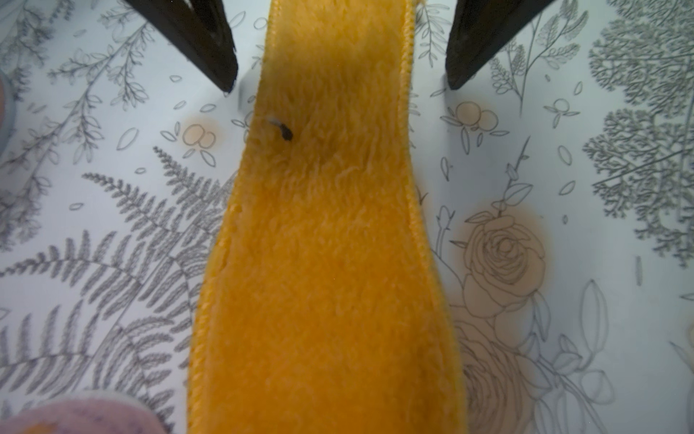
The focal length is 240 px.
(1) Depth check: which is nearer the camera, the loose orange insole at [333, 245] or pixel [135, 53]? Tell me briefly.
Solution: Going with the loose orange insole at [333, 245].
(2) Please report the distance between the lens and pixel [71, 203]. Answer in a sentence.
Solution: It's 0.090 m away.
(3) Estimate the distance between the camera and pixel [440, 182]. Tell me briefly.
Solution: 0.089 m, roughly.
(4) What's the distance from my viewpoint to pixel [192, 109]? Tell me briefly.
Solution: About 0.098 m.
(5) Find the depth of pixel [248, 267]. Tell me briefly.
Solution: Depth: 0.080 m.
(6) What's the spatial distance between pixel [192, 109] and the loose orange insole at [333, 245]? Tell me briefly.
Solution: About 0.078 m.
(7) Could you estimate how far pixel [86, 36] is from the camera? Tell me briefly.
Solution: Somewhere near 0.108 m.
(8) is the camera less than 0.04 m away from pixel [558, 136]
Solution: No
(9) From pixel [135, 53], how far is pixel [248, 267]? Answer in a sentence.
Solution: That's roughly 0.104 m.
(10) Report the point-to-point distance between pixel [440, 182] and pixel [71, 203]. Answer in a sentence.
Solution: They're about 0.137 m apart.
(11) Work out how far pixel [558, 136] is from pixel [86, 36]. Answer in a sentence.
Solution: The distance is about 0.203 m.
